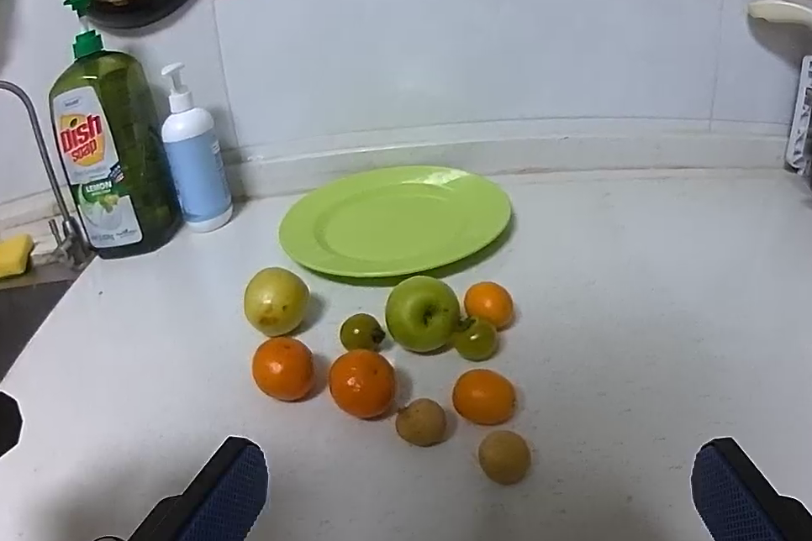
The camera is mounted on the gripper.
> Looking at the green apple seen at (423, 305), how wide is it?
around 4.6 cm
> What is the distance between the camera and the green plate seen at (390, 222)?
around 49.7 cm
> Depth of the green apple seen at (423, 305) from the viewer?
around 32.6 cm
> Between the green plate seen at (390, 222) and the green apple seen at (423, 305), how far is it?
around 19.3 cm
